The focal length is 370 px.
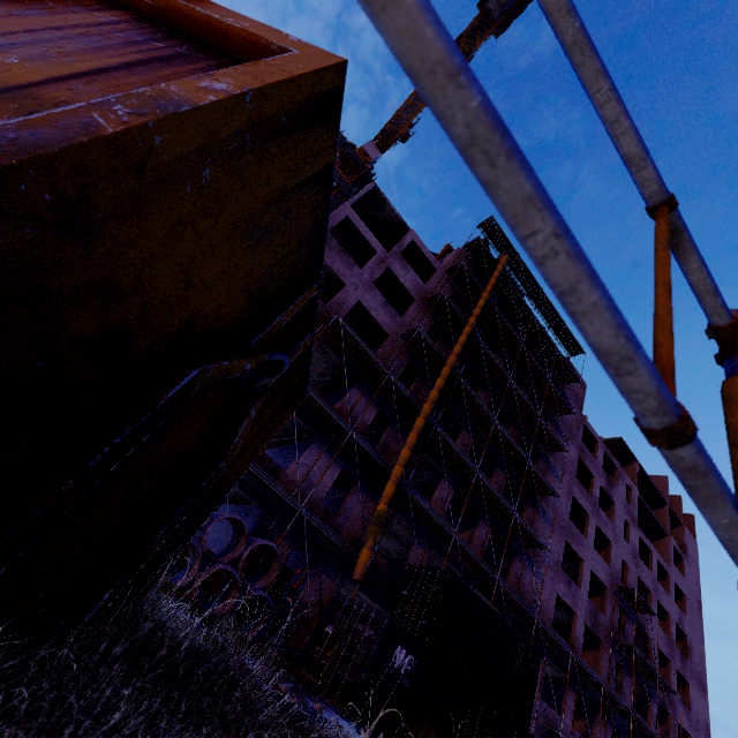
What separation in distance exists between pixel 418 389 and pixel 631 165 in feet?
73.0

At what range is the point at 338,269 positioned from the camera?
21.2 metres

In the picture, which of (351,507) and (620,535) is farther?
(620,535)

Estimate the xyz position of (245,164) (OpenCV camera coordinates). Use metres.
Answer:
(-0.31, -0.51, 0.91)

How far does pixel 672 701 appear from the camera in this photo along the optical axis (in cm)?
3161

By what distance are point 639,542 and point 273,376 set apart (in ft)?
161

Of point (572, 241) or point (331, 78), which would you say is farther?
point (331, 78)

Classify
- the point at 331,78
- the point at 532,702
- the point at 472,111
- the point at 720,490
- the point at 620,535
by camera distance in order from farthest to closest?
the point at 620,535 > the point at 532,702 > the point at 331,78 > the point at 720,490 > the point at 472,111

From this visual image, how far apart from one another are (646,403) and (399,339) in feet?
73.0

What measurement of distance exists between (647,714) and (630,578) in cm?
949

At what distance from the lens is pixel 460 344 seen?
22.5 m

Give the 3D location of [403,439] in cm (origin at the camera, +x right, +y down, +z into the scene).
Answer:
(192, 400, 2083)

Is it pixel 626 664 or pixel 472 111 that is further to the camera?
pixel 626 664

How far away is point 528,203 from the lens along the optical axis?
10.0 inches

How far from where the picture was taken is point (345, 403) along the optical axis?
19.1 meters

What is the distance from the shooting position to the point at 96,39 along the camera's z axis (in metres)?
0.98

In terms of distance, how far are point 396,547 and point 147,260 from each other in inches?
1052

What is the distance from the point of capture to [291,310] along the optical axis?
148 centimetres

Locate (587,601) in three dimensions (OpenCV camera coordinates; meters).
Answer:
(16.43, 17.47, 27.75)

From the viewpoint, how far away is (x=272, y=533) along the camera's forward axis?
15.2m

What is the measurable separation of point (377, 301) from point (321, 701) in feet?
60.0

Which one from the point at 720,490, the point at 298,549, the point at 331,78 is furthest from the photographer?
the point at 298,549

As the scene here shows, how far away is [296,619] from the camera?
586 inches
